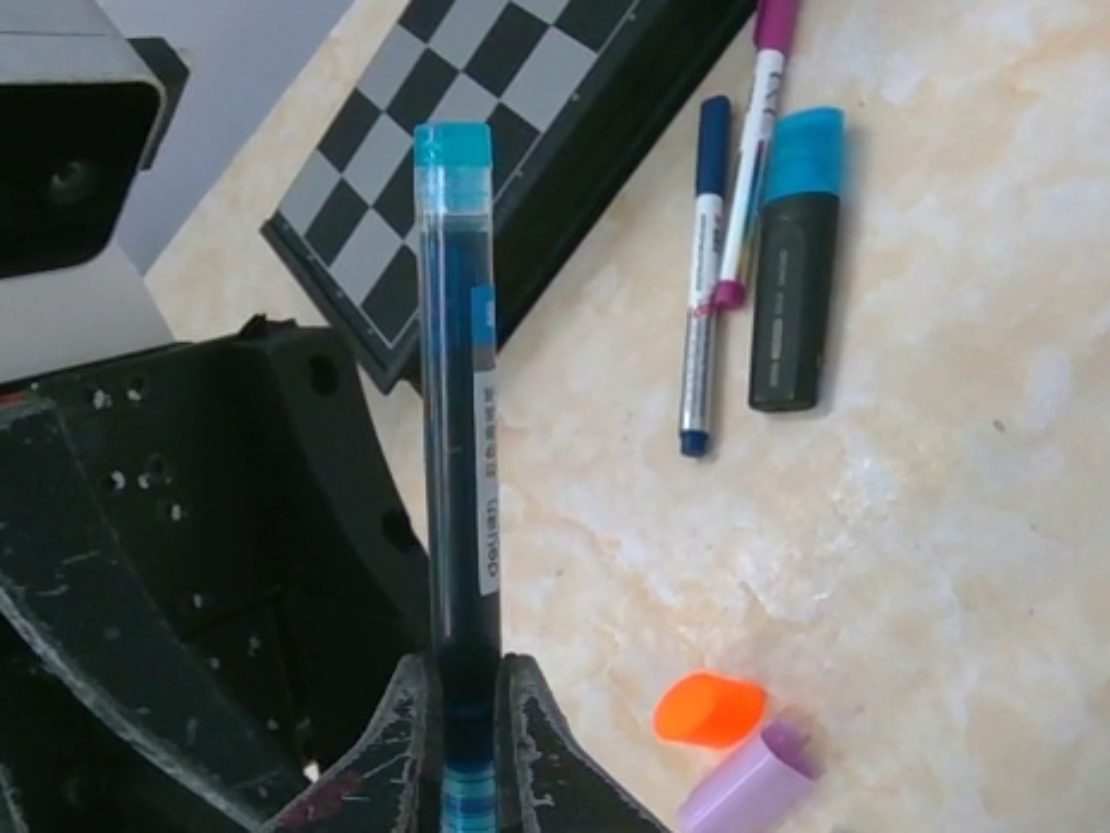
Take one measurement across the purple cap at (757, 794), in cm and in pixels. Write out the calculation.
Actual span ≈ 2.5 cm
Opposite edges: (724, 762), (782, 819)
Span in the image = √((782 - 724)² + (819 - 762)²) = 81 px
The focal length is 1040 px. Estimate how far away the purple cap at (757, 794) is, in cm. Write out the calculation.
Depth = focal length · actual span / span in the image = 1040 · 2.5 / 81 = 32.1 cm
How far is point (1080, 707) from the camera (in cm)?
27.5
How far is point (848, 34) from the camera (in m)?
0.373
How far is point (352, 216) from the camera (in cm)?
48.2
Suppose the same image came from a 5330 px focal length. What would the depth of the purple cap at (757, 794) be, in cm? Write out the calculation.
Depth = focal length · actual span / span in the image = 5330 · 2.5 / 81 = 164.5 cm
